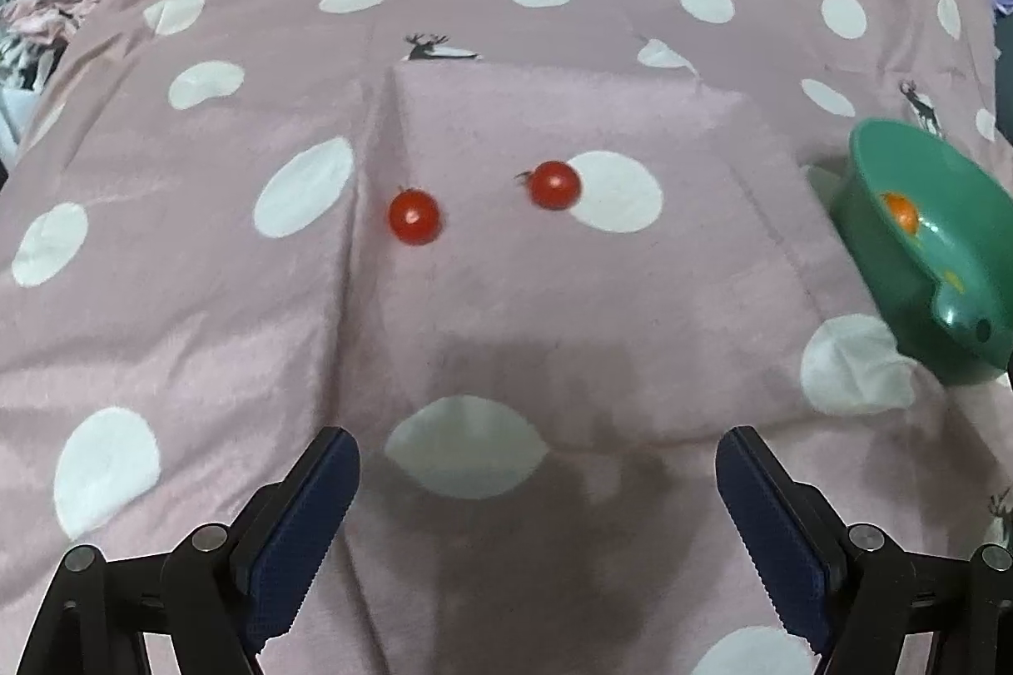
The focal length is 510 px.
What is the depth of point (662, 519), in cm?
17.4
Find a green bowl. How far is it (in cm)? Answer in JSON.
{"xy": [953, 288], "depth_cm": 19.5}
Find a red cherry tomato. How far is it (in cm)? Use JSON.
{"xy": [412, 216], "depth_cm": 25.5}
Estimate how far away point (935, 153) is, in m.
0.309
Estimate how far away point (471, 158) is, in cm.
31.0
